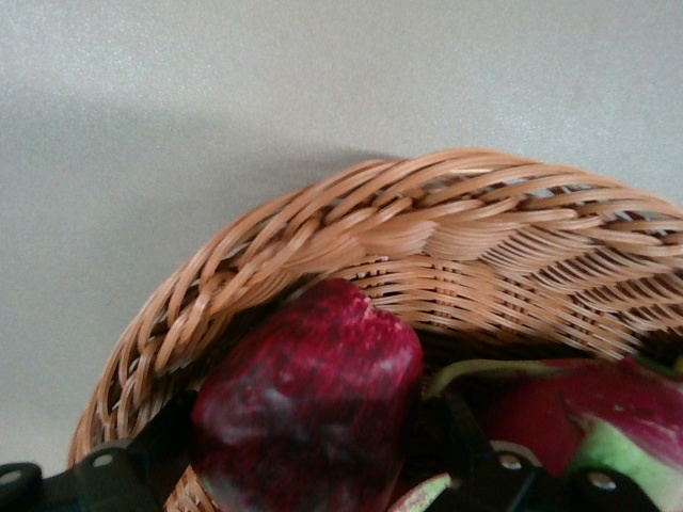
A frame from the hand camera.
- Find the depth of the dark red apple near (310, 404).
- ~11.9 centimetres
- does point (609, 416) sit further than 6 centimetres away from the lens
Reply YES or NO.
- YES
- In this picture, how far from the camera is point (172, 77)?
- ~15.5 centimetres
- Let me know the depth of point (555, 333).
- ~17.2 centimetres
